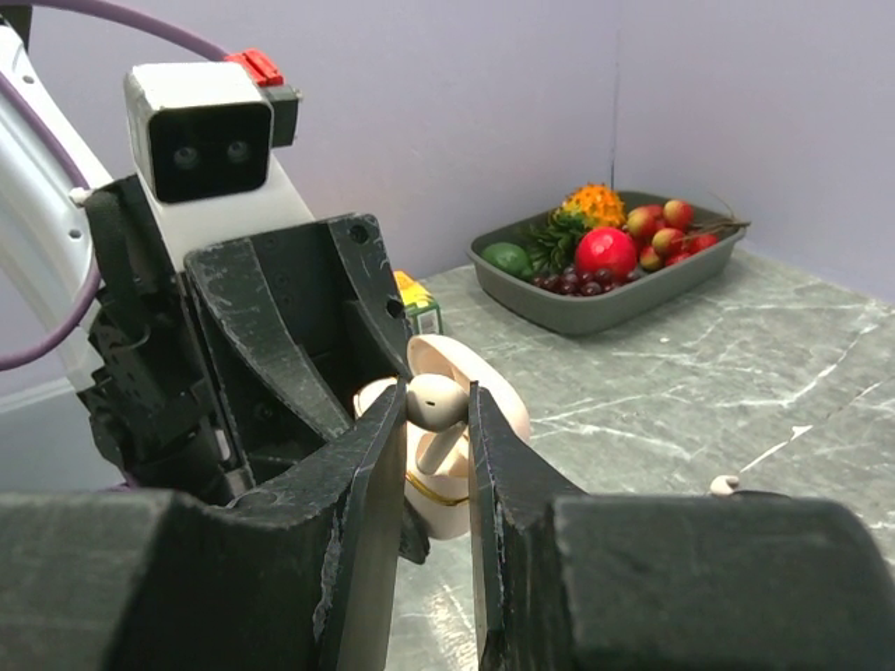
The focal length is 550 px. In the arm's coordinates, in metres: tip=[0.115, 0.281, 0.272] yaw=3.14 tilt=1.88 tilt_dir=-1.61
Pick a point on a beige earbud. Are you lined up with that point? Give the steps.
Beige earbud: pixel (437, 399)
Going straight down, the gripper lands at: (438, 400)
Gap right in the image ≈ 0.001 m
Gap up in the image ≈ -0.007 m
Image right, in the arm's axes = (cos(yaw), sin(yaw)) = (cos(3.14), sin(3.14)) = (-1.000, 0.002)
Image up, in the arm's axes = (-sin(yaw), cos(yaw)) = (-0.002, -1.000)
Move = gap right × image right + gap up × image up = 0.001 × (-1.000, 0.002) + (-0.007) × (-0.002, -1.000) = (-0.001, 0.007) m
New position = tip + move = (0.115, 0.281) + (-0.001, 0.007) = (0.114, 0.288) m
Length of the move = √((-0.001)² + 0.007²) = 0.007 m
Lined up (within 0.02 m)? 0.007 < 0.02, so yes
